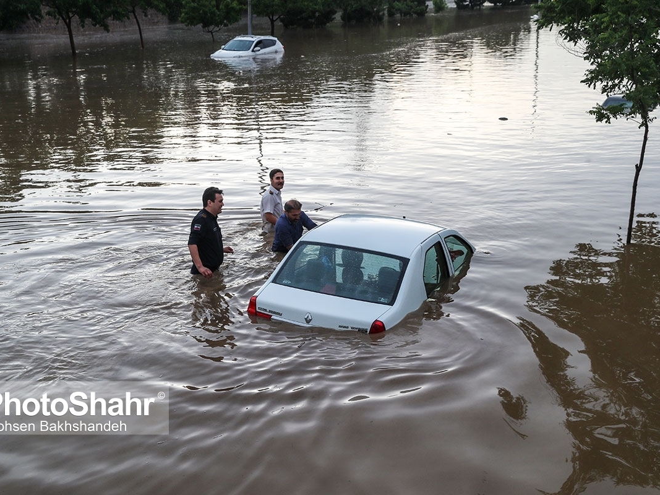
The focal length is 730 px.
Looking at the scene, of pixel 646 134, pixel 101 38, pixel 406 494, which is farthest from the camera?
pixel 101 38

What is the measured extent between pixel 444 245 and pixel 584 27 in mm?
6431

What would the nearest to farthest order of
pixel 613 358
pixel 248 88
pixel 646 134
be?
pixel 613 358 < pixel 646 134 < pixel 248 88

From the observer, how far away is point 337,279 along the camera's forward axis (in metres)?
7.92

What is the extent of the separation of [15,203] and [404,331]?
30.4 feet

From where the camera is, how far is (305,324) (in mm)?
7611

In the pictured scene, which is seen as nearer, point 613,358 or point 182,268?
point 613,358

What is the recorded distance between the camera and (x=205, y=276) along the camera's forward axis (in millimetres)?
9487

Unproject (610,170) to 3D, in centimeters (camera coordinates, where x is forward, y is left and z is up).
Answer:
(1676, -639, 175)

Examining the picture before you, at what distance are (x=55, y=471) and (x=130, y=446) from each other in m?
0.61

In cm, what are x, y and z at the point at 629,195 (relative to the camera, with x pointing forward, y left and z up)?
(1480, -601, 105)

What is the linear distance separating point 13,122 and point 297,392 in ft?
63.5

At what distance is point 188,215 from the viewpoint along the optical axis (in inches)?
522

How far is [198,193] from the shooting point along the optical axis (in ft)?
49.0

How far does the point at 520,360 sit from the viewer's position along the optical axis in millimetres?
7718

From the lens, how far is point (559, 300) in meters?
9.59

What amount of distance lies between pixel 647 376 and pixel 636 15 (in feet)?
20.9

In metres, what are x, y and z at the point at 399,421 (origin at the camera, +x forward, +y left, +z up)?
(6.43, -0.61, -1.53)

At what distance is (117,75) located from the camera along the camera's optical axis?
114 ft

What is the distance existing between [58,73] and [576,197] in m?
28.7

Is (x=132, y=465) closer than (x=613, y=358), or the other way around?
(x=132, y=465)

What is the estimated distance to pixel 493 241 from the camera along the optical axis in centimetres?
1210

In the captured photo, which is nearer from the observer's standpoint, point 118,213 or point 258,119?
point 118,213
